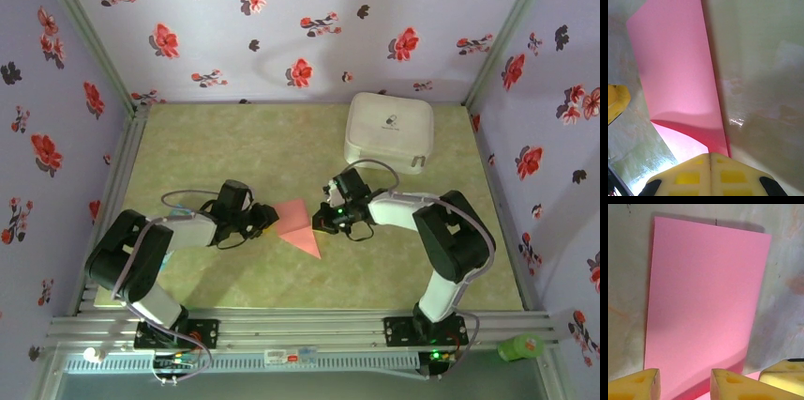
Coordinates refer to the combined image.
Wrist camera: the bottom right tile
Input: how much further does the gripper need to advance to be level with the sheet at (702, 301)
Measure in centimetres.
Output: Around 4.1 cm forward.
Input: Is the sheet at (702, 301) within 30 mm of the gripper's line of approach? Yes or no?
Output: Yes
